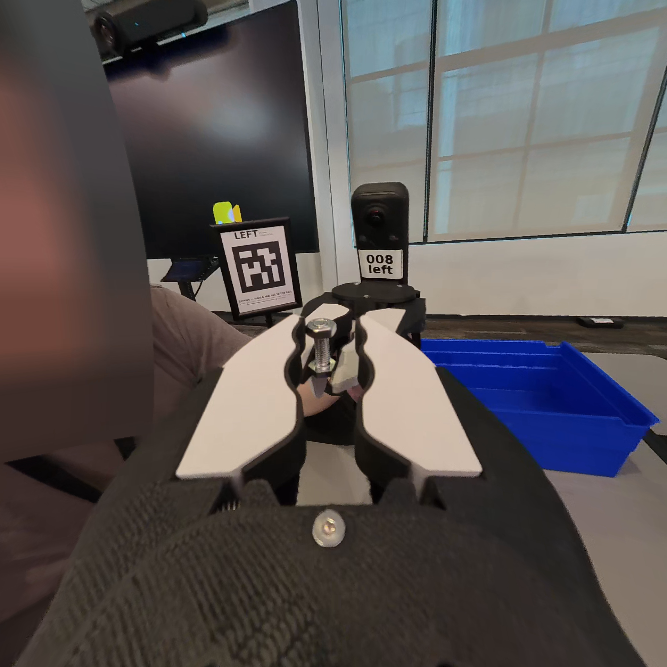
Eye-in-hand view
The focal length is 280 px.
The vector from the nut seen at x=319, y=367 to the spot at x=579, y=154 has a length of 125 in.
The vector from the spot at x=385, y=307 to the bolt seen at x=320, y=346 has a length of 4 in.
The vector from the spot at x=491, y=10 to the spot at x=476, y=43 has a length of 7 in.
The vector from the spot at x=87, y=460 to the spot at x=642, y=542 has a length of 23 in.
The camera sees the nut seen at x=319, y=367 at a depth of 6 in.
